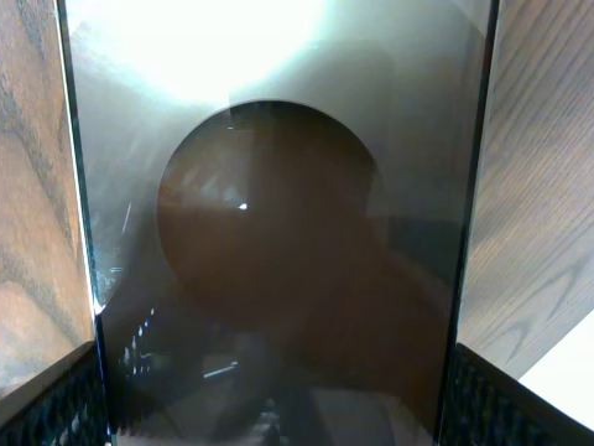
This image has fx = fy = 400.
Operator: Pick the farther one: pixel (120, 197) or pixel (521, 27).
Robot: Pixel (521, 27).
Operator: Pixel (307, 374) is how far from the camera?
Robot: 9.2 centimeters.
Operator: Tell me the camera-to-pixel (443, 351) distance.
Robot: 9.4 centimeters.
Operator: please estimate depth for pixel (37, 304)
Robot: 23.6 centimeters.
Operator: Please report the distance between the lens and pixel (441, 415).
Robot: 9.6 centimeters.
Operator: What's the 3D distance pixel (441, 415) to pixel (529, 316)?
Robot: 40.6 centimeters.
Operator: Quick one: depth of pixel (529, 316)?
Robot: 43.7 centimeters.
